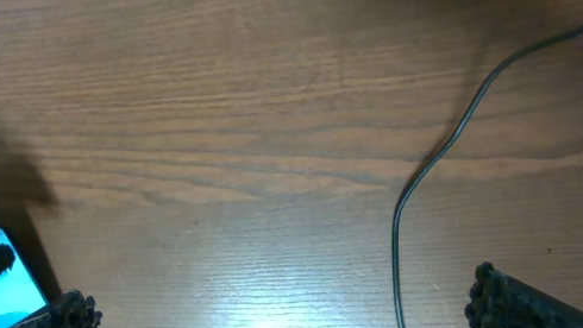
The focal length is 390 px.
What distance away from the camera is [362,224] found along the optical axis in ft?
1.026

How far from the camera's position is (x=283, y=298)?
0.320 m

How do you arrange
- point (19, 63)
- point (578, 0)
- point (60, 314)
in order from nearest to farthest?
point (60, 314)
point (578, 0)
point (19, 63)

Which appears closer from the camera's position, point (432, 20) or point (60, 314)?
point (60, 314)

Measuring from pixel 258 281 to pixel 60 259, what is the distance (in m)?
0.190

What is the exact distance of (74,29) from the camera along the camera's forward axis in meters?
0.344

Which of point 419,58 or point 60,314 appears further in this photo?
point 419,58

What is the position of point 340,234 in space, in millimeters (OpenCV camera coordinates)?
(39, 57, 315)

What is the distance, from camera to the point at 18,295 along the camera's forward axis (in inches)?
13.23

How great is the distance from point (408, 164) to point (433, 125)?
0.036 metres

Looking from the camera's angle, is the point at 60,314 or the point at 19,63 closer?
the point at 60,314

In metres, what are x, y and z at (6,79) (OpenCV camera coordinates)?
(-0.274, -0.082, 0.353)

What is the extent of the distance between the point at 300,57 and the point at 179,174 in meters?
0.143

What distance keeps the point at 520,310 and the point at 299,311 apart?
260mm

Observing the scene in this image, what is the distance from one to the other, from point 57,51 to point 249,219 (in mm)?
238

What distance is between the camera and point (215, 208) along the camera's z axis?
0.327 meters

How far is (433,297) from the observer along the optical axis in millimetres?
306

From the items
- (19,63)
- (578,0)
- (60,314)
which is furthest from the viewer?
(19,63)

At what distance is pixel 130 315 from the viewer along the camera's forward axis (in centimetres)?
33.6

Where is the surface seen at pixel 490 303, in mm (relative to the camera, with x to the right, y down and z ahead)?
(43, 30, 85)

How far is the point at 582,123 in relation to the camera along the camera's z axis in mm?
295

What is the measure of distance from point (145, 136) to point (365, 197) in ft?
0.645

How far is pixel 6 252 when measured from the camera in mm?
288
